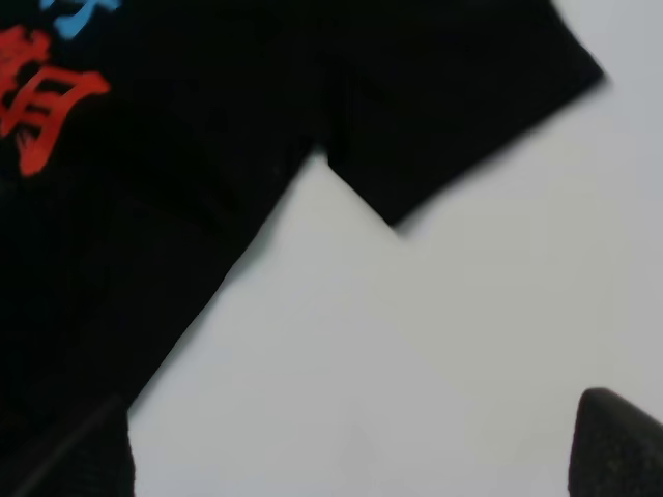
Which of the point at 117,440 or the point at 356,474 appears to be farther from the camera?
the point at 356,474

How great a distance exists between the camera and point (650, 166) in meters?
0.42

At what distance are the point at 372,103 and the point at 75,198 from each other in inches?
6.98

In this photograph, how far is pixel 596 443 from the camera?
0.11 m

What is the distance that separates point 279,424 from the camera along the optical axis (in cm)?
34.8

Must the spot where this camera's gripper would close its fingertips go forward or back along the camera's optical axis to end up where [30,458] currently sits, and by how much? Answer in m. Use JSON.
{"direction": "back", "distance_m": 0.027}

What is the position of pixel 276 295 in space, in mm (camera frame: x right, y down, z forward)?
(-30, 24, 353)

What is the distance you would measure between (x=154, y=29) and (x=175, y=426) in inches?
8.55

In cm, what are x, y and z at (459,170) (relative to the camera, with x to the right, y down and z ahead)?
(8.1, -5.1, 38.6)

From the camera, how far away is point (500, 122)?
395mm

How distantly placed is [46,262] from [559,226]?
11.92 inches

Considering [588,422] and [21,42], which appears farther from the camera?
[21,42]

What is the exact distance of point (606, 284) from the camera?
403 millimetres

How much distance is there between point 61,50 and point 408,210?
212 mm

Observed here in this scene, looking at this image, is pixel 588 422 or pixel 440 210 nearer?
pixel 588 422

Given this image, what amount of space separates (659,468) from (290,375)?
10.69 inches

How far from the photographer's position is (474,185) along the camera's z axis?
38.8cm

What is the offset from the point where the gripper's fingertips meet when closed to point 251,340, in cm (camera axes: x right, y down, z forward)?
(-4.8, 1.8, 22.8)

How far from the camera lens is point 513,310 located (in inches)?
15.20

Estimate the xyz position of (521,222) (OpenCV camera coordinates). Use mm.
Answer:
(121, -19, 393)

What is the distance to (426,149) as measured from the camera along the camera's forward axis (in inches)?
15.05

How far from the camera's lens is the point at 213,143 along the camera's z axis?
13.82 inches

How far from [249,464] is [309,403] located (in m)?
0.05

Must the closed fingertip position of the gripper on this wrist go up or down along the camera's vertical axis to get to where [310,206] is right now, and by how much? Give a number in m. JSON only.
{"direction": "up", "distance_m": 0.058}

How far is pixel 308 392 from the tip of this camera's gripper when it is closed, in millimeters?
239
